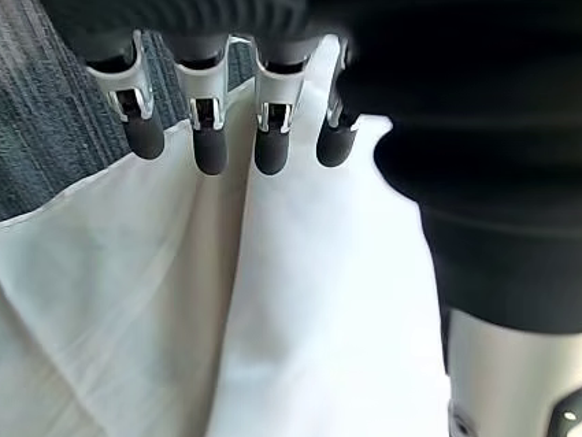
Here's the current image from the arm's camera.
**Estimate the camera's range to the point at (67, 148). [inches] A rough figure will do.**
25 in

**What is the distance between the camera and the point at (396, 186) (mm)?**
82 mm

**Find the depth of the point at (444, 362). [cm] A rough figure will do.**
10 cm

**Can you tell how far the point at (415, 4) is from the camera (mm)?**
66 mm

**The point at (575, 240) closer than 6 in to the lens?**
yes

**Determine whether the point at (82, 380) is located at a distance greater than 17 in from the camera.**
no

